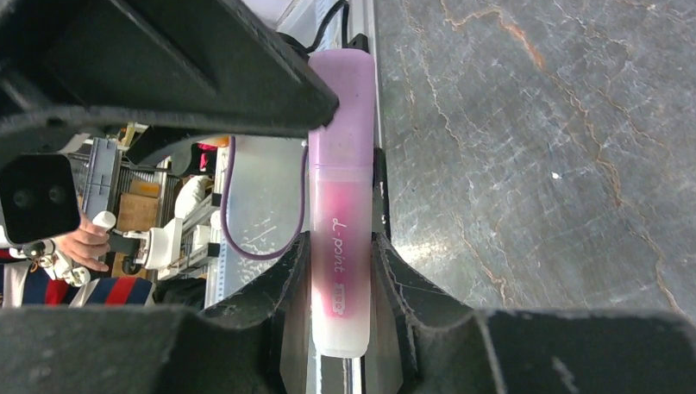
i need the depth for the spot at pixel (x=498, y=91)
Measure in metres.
The camera is 0.288 m from the spot at pixel (x=498, y=91).
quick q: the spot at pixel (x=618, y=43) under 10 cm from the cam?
nope
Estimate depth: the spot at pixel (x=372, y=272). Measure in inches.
It's 5.2 in away.
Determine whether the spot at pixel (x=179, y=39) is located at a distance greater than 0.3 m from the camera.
nope
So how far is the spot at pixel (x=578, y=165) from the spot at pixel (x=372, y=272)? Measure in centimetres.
Estimated: 17.5 cm.
